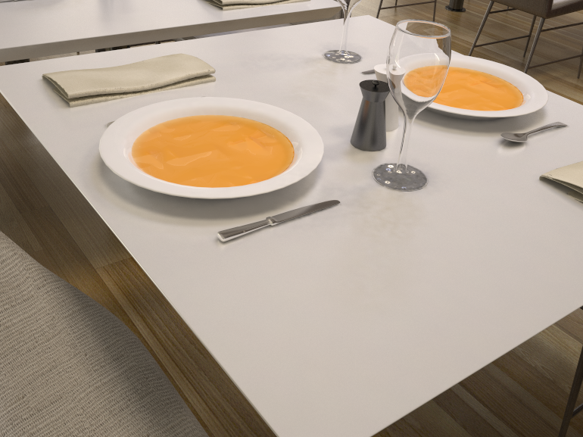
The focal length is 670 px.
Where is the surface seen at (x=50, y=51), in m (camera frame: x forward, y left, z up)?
(1.41, 0.50, 0.35)

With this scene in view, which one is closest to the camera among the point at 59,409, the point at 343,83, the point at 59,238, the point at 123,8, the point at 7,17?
the point at 59,409

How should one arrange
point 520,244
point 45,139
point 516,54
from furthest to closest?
point 516,54 → point 45,139 → point 520,244

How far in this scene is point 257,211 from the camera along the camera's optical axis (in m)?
0.89

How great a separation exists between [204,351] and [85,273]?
470mm

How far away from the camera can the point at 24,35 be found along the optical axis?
4.61 ft

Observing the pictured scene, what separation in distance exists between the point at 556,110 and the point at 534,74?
8.52 ft

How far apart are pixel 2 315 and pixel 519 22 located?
14.0 ft

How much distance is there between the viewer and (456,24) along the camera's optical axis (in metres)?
4.36

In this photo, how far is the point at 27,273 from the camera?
1102 mm

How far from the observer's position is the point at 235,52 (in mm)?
1399

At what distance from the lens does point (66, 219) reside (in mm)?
2193

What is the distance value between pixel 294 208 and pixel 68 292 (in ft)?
1.38

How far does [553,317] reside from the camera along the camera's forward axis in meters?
0.74

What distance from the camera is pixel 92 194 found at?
2.96 feet

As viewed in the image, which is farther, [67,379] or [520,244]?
[67,379]

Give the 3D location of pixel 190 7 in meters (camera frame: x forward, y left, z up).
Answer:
(1.66, 0.25, 0.53)

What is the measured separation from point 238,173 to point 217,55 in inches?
20.9

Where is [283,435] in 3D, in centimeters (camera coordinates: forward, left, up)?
(60, 1, -19)

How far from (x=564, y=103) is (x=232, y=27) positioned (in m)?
0.80

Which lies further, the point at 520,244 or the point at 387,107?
the point at 387,107

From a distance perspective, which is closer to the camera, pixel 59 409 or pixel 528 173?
pixel 59 409

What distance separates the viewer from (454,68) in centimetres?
135
